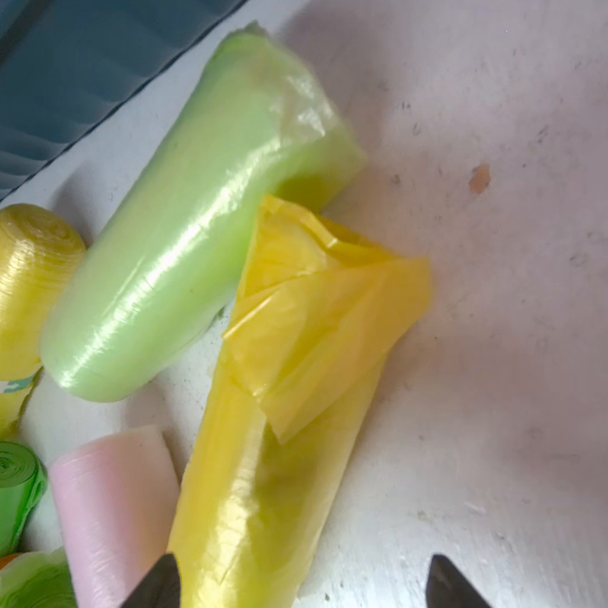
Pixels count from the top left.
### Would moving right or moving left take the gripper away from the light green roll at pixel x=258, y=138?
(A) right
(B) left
(A)

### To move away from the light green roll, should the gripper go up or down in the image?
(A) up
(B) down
(B)

